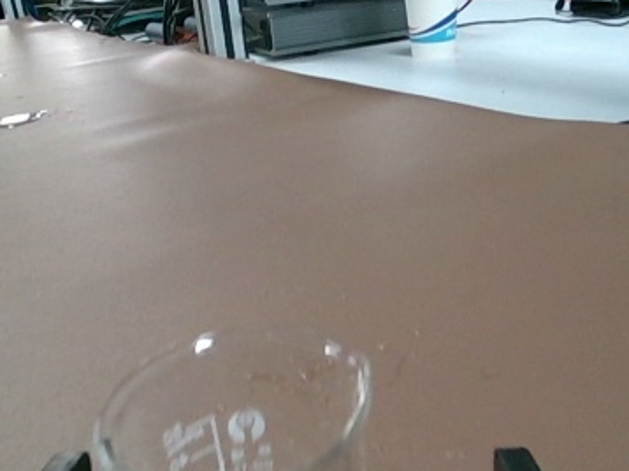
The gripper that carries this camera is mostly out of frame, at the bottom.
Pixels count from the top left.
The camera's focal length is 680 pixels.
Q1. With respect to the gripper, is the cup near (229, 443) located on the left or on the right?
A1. Left.

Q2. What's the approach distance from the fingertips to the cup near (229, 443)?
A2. Approx. 3.4 centimeters.

